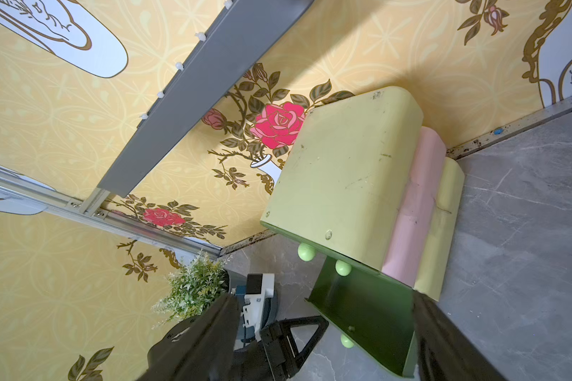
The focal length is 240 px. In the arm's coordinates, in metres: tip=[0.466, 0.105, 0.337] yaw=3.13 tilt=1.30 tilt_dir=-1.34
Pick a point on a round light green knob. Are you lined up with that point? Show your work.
Round light green knob: at (307, 251)
Where the gripper would land if lowered vertically: (505, 374)
Gap right in the image ≈ -0.132 m
Gap up in the image ≈ 0.106 m
Image right, in the arm's axes = (cos(yaw), sin(yaw)) = (cos(3.13), sin(3.13)) = (-1.000, 0.012)
Image up, in the arm's axes = (-sin(yaw), cos(yaw)) = (-0.012, -1.000)
Move = gap right · image right + gap up · image up = -0.132 · (-1.000, 0.012) + 0.106 · (-0.012, -1.000) = (0.131, -0.108) m
Target = tip + move = (0.466, 0.105) + (0.131, -0.108) = (0.597, -0.003) m
Distance to move = √(0.131² + (-0.108)²) = 0.170 m
Lined up (within 0.02 m)? 0.170 ≥ 0.02, so no
